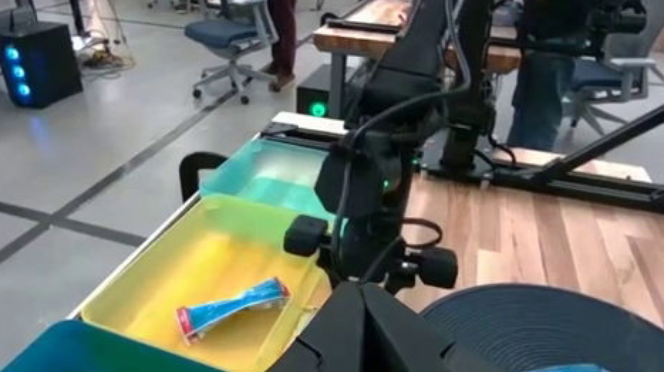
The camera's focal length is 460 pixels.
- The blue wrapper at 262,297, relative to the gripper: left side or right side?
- Left.
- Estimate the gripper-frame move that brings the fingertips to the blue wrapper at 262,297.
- Left 8.3 cm / down 20.3 cm / forward 37.8 cm.
